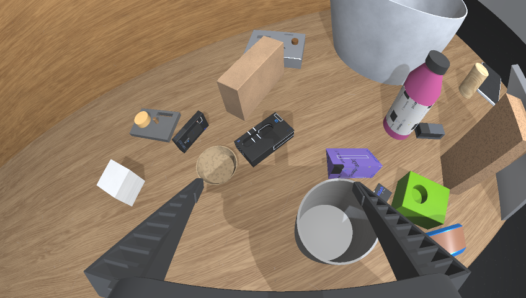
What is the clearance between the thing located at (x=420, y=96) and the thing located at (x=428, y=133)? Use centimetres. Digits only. 0.8
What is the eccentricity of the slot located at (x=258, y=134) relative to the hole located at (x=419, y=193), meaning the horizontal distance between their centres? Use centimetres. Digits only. 23.3
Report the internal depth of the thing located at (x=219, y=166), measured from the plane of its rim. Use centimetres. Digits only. 1.2
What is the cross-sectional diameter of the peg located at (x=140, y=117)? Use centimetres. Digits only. 2.7
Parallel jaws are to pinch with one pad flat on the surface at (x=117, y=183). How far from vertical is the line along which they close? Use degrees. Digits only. 1
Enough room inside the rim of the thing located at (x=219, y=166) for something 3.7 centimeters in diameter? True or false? True
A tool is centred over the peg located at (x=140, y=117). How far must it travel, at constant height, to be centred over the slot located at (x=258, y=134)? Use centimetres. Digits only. 20.6
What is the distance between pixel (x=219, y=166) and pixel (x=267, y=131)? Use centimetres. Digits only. 8.7
